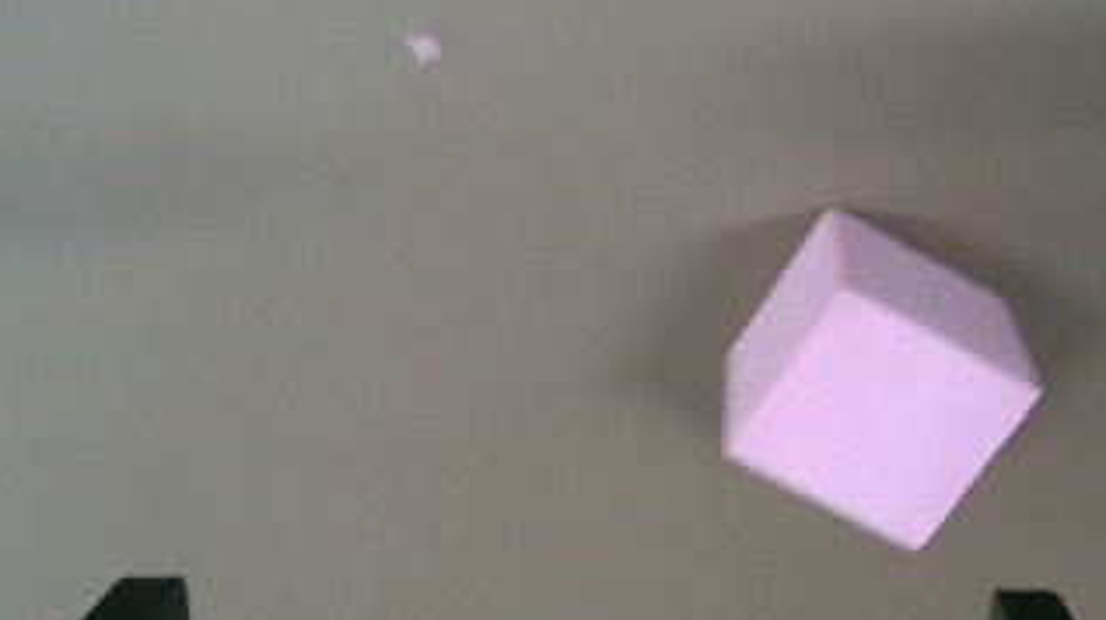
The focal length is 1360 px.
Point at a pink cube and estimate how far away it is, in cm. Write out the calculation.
Position in the image: (876, 380)
Opposite edges: (753, 314), (992, 453)
Size in pixels = sqrt((992 - 753)^2 + (453 - 314)^2) = 276 px
True size: about 8.0 cm
Distance from the camera = focal length * true size / size in pixels = 1360 * 8.0 / 276 = 39.4 cm
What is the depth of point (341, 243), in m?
0.42
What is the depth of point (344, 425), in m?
0.44
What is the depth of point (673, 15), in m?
0.39
